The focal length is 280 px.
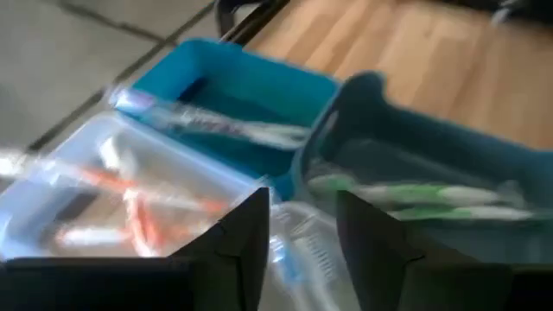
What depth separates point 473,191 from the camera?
23.9 centimetres

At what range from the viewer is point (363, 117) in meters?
0.27

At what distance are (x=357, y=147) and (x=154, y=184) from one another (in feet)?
0.65

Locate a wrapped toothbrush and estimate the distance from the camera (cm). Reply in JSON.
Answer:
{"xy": [302, 251], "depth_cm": 16.5}

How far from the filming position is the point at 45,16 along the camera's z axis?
239.2 cm

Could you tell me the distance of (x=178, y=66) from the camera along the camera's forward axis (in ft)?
1.04

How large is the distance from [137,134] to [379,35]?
0.36 m

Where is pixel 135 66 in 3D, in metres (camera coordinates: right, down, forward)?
(-0.995, -0.638, 1.930)

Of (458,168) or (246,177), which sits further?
(458,168)

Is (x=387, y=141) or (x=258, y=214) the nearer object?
(x=258, y=214)

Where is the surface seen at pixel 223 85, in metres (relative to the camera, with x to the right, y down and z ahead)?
(-0.069, -0.091, 0.350)

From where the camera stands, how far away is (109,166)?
0.25 m

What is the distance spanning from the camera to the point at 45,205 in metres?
0.24

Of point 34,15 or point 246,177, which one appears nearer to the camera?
point 246,177

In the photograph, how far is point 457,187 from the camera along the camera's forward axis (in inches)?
9.46

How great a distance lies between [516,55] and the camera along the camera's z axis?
0.37m

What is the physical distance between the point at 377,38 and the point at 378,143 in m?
0.20

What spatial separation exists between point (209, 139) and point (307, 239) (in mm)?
175
